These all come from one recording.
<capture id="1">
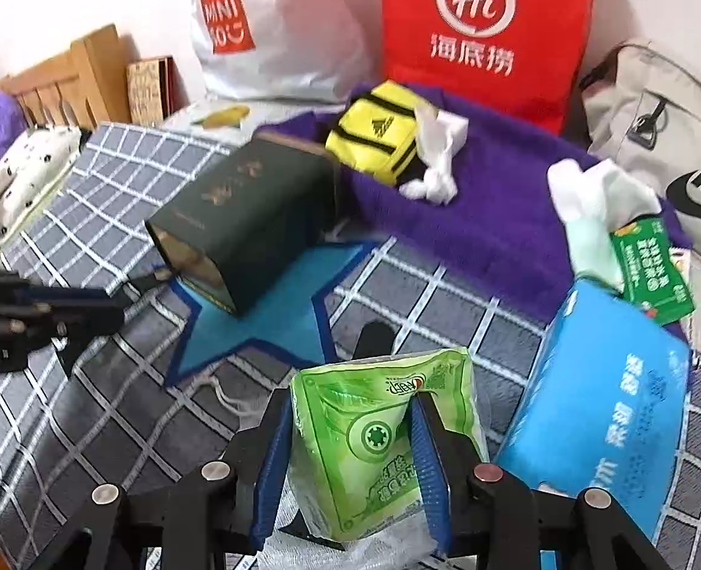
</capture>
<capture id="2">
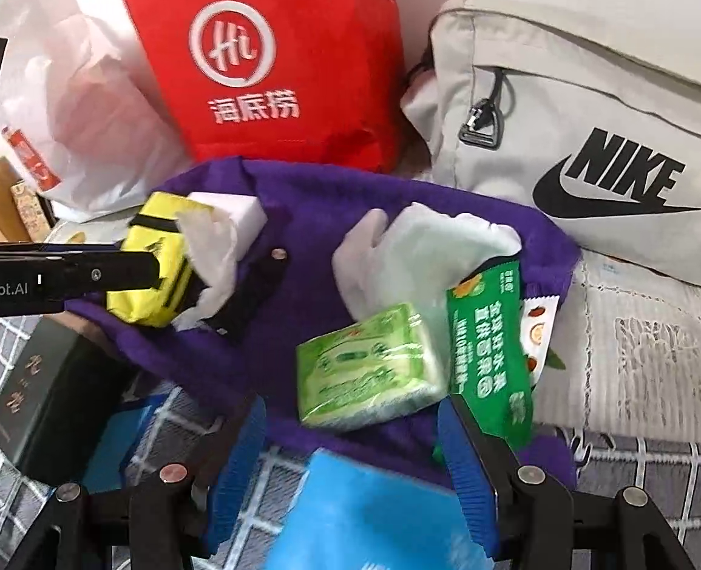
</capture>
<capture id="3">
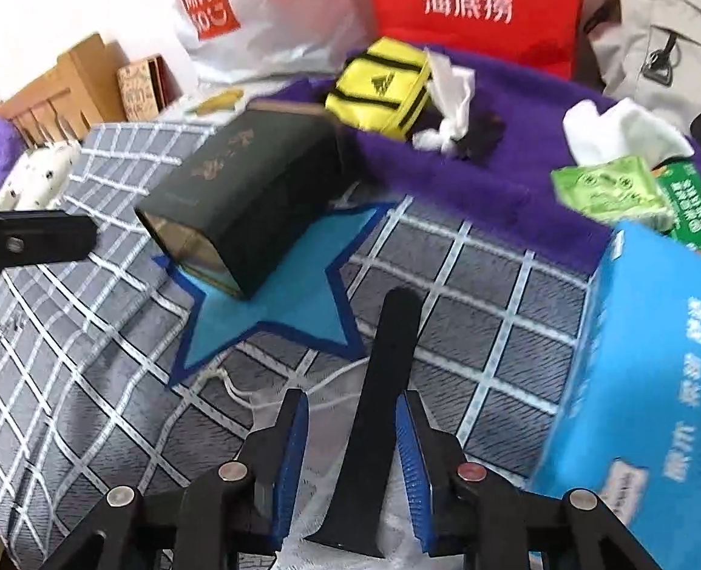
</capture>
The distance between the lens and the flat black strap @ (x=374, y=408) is 16.6 cm.
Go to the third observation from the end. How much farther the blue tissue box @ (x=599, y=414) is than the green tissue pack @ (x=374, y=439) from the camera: 2.1 cm.
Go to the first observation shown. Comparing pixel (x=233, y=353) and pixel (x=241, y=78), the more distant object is pixel (x=241, y=78).
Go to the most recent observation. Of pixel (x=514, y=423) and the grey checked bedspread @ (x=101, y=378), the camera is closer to pixel (x=514, y=423).
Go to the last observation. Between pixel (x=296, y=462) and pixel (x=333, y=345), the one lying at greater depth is pixel (x=333, y=345).
